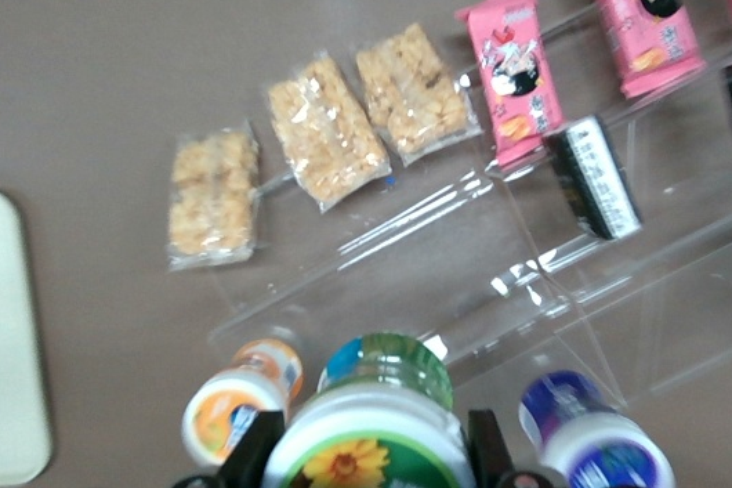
longest side of the black Face packet at (590,176) (inches): 2.9
lens-to-black Face packet at (590,176) distance (inches): 12.3
the black Face packet at (590,176) breadth (inches): 1.5
